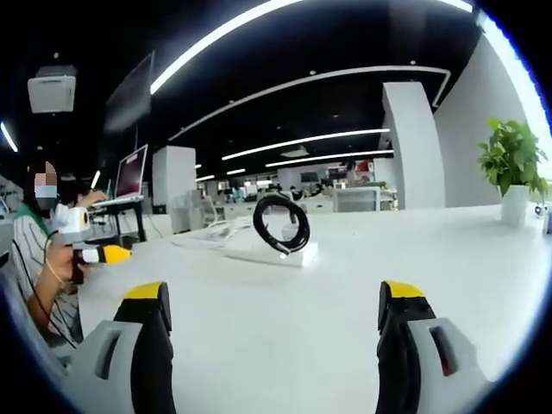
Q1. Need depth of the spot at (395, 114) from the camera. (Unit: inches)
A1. Somewhere near 81.1 in.

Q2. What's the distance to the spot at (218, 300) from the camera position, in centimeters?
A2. Roughly 22.8 cm.

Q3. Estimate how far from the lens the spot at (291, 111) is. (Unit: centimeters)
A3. The depth is 351.5 cm.

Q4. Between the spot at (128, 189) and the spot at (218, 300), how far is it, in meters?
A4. It comes to 0.810 m.

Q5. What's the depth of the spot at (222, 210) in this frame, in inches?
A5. Maybe 135.1 in.

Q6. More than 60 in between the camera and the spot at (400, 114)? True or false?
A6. True

